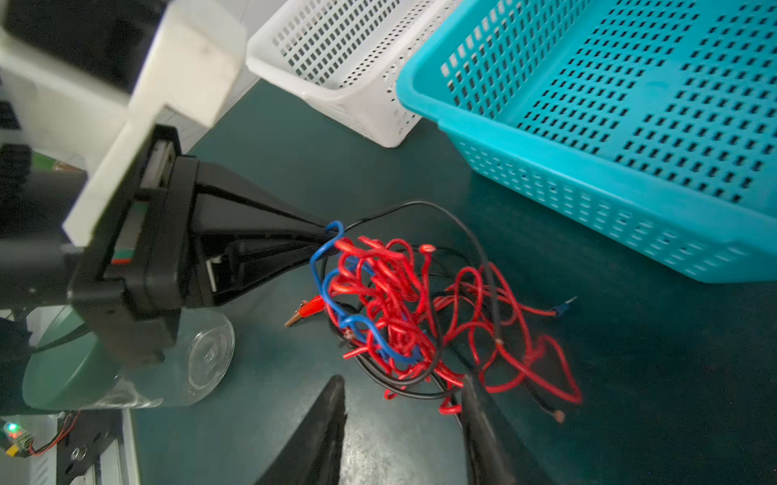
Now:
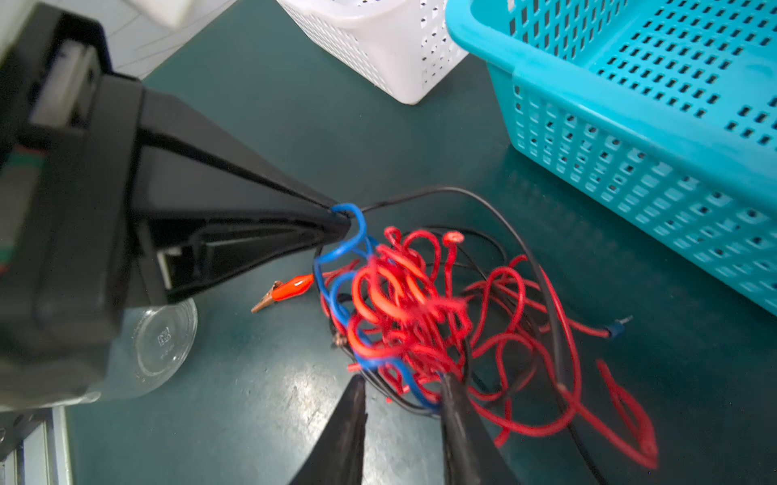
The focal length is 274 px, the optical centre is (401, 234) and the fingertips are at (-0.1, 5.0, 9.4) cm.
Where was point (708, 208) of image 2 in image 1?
[605, 211]
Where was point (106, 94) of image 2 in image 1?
[178, 167]
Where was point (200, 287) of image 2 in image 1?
[236, 291]
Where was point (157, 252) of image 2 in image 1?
[206, 260]
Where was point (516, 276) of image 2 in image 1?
[474, 272]
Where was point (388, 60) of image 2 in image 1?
[369, 120]
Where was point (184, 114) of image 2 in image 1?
[222, 173]
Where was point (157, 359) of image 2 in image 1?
[204, 375]
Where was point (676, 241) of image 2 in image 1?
[611, 233]
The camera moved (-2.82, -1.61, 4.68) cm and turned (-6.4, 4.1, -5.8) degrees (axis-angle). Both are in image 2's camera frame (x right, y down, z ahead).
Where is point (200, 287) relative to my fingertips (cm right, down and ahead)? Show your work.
Match in image 1: (236, 291)
Lens distortion: small
Corrected for the turn = (236, 291) rotated by (6.4, -4.1, 5.8) degrees = (207, 243)
Parallax in y = 243 − 287 = -44 px
Pixels from centre = 243 − 234 = 9 px
Depth = (focal length × move down − pixels from centre × move ahead) ÷ parallax = (274 × (-1.61) − 9 × 4.68) ÷ (-44) = (-441.14 − 42.12) ÷ (-44) = -483.26 ÷ (-44) = 11.0 cm
Right of the camera = (x − centre x) × depth ÷ focal length = (200 − 401) × 11.0 ÷ 274 = -8.1 cm
Down from the camera = (y − centre y) × depth ÷ focal length = (287 − 234) × 11.0 ÷ 274 = 2.1 cm
Offset = (right, down, depth) − fingertips = (-8.1, 2.1, 11.0) − (-0.1, 5.0, 9.4) = (-8.0, -2.9, 1.6) cm
Between the fingers? no
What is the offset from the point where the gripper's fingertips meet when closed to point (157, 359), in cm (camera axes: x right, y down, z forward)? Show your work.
Match in image 1: (204, 375)
Lens distortion: small, but non-square pixels can throw off triangulation
Estimated depth ≈ 22.6 cm
Right of the camera ≈ -20.3 cm
Down from the camera ≈ 9.8 cm
Offset = (right, down, depth) − fingertips = (-20.3, 9.8, 22.6) − (-0.1, 5.0, 9.4) = (-20.2, 4.8, 13.2) cm
Between the fingers? no
